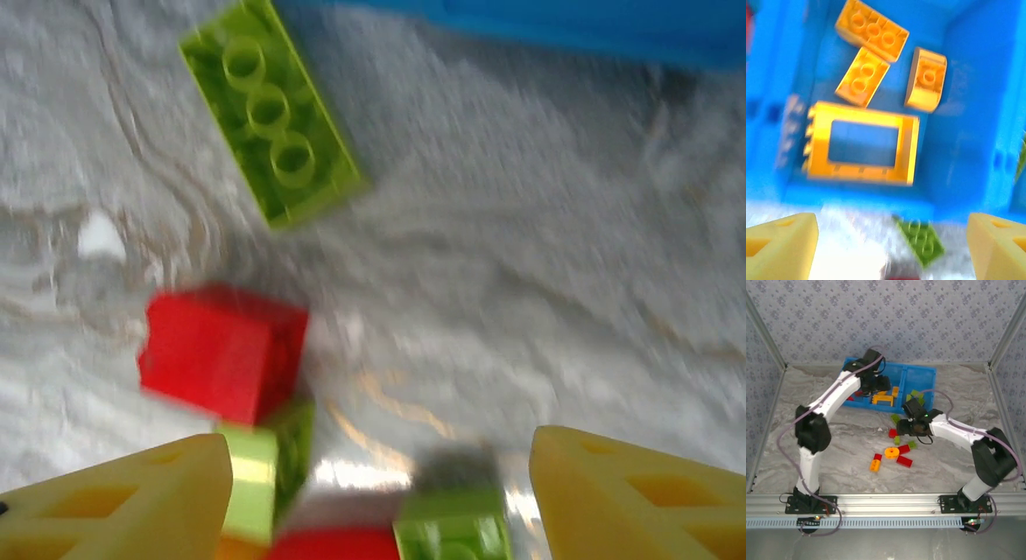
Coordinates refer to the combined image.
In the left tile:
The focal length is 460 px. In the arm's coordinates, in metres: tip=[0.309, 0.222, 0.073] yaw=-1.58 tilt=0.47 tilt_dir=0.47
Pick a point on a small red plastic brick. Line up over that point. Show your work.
Small red plastic brick: at (223, 351)
Spot straight below the gripper: (418, 383)
Offset right in the image ~ -0.051 m
Offset up in the image ~ 0.016 m
Image right, in the arm's axes = (cos(yaw), sin(yaw)) = (cos(-1.58), sin(-1.58)) = (-0.009, -1.000)
Image up, in the arm's axes = (-sin(yaw), cos(yaw)) = (1.000, -0.009)
Move = offset right * image right + offset up * image up = -0.051 * (-0.009, -1.000) + 0.016 * (1.000, -0.009) = (0.016, 0.051) m
Goal = tip + move = (0.309, 0.222) + (0.016, 0.051) = (0.325, 0.273) m
Distance to move = sqrt(0.016**2 + 0.051**2) = 0.053 m
Lined up to begin with (within 0.02 m)? 0.053 >= 0.02, so no
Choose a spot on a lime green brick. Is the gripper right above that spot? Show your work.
Lime green brick: at (271, 465)
Spot straight below the gripper: (418, 383)
Offset right in the image ~ -0.038 m
Offset up in the image ~ -0.017 m
Image right, in the arm's axes = (cos(yaw), sin(yaw)) = (cos(-1.58), sin(-1.58)) = (-0.009, -1.000)
Image up, in the arm's axes = (-sin(yaw), cos(yaw)) = (1.000, -0.009)
Move = offset right * image right + offset up * image up = -0.038 * (-0.009, -1.000) + (-0.017) * (1.000, -0.009) = (-0.017, 0.038) m
Goal = tip + move = (0.309, 0.222) + (-0.017, 0.038) = (0.292, 0.260) m
Distance to move = sqrt((-0.017)**2 + 0.038**2) = 0.042 m
Lined up (within 0.02 m)? 0.042 >= 0.02, so no
